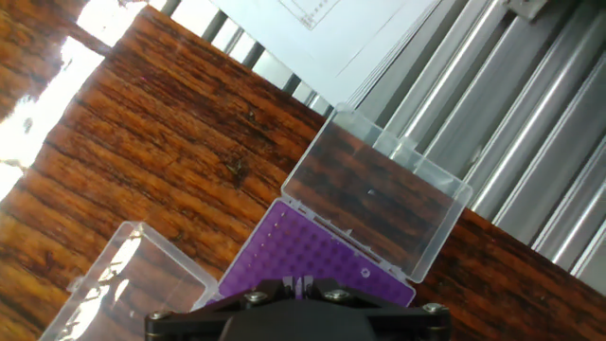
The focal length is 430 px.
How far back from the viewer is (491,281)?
1.160ft

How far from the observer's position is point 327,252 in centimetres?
30.9

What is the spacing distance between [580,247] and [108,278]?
38.9cm

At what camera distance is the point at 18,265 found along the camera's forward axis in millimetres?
354

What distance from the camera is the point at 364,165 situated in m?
0.353

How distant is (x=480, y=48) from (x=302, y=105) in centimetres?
15.5

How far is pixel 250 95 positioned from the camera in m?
0.355

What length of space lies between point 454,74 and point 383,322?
0.284 metres

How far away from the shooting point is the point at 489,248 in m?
0.354

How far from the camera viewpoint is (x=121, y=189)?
0.354 meters

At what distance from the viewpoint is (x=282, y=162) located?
1.164 feet

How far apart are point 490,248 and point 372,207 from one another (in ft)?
0.335

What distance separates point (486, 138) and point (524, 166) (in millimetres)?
39

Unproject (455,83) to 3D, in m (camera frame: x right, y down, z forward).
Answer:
(0.125, -0.069, 0.356)

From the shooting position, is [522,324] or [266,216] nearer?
[266,216]

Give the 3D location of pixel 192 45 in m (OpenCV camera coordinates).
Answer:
(-0.094, -0.100, 0.355)

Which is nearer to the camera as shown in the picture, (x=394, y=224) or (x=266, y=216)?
(x=266, y=216)

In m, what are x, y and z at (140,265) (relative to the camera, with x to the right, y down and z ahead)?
(-0.135, 0.081, 0.352)

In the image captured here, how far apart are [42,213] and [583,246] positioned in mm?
448

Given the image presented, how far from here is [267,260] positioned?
30.9 centimetres
